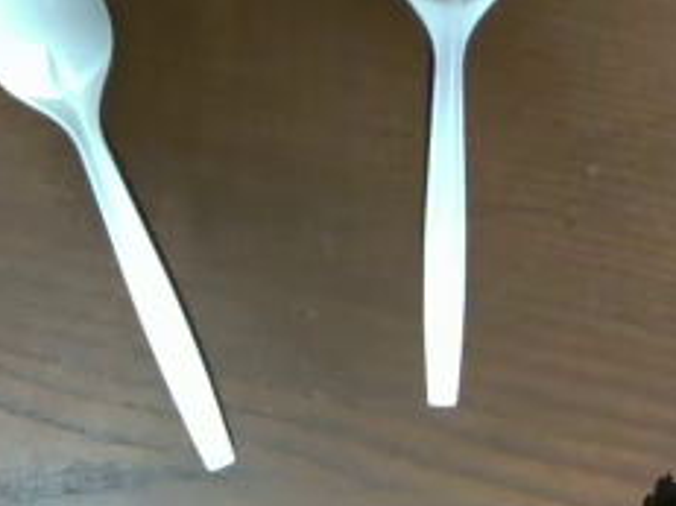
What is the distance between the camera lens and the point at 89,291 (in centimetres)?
26.0

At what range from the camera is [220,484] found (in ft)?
0.879

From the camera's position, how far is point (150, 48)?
0.262 metres

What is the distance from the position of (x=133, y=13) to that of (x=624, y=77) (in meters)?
0.142

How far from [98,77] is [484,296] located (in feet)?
0.410

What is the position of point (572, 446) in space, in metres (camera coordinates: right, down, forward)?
(0.064, 0.054, 0.285)

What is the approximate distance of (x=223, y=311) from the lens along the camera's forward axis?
267 millimetres

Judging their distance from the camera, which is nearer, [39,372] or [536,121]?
[39,372]

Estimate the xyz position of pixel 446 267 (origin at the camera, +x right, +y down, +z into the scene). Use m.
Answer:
(0.029, 0.004, 0.277)

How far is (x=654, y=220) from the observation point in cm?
28.8

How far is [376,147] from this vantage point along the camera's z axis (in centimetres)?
27.4

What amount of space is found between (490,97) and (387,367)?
0.269ft

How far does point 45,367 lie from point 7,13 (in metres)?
0.099

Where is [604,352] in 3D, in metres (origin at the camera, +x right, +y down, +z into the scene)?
(0.073, 0.028, 0.286)

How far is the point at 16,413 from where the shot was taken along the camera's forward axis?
0.845 feet

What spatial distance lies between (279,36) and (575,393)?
5.16 inches

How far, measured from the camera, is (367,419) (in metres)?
0.275

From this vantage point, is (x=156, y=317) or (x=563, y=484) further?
(x=563, y=484)

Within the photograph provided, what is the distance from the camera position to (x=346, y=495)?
0.274 m
